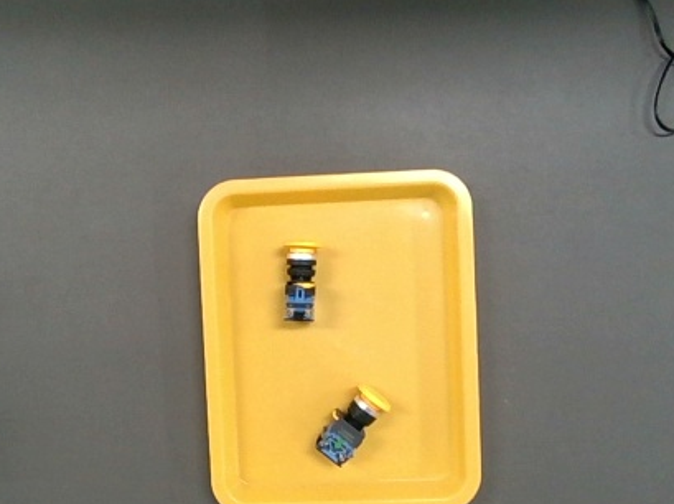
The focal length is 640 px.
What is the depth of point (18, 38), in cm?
66.2
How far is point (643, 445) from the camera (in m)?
0.632
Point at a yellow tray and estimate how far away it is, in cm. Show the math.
Location: (393, 330)
Edge pixels: (205, 351), (475, 339)
Apparent size = sqrt((475 - 205)^2 + (351 - 339)^2) = 270 px
Physical size ≈ 26.3 cm
Distance from the camera = focal length * physical size / apparent size = 640 * 26.3 / 270 = 62.3 cm
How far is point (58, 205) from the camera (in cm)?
66.6
